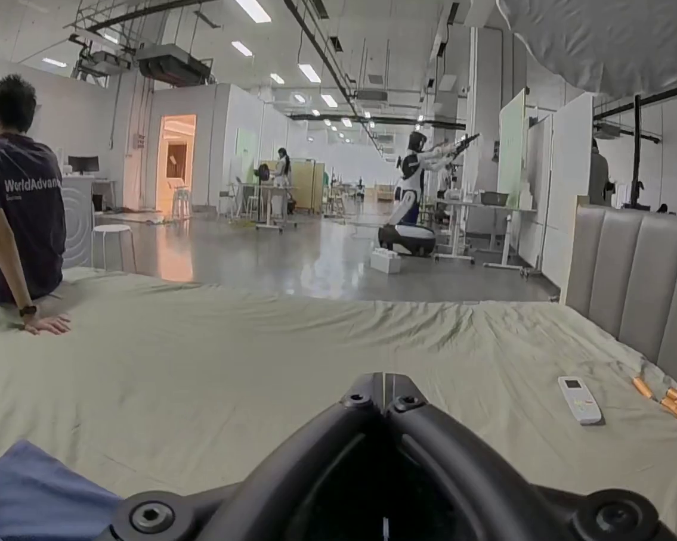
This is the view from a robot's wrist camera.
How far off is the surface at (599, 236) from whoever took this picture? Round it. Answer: 77 cm
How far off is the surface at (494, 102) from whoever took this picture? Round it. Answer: 504 cm
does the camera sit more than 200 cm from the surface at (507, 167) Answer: yes
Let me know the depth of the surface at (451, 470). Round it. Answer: 7 cm
